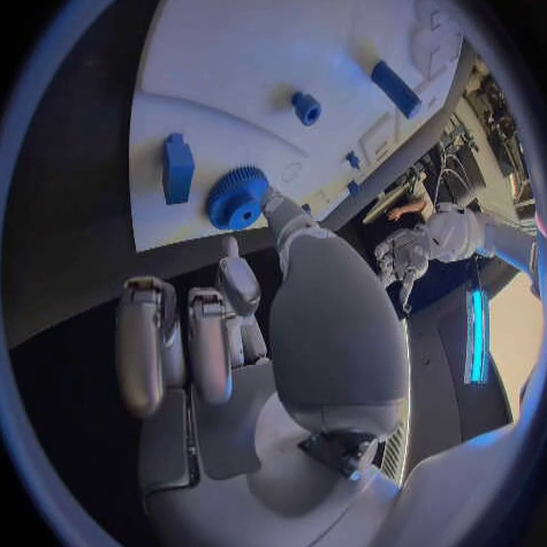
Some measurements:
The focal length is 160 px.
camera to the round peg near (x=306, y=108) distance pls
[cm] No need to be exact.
about 6 cm
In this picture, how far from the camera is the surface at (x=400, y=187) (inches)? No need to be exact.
about 43 in
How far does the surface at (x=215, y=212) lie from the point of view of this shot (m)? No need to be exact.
about 0.11 m
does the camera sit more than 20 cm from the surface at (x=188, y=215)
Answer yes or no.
no
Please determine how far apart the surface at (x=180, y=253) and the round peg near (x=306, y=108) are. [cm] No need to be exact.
about 17 cm
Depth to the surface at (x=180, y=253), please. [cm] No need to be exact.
about 17 cm
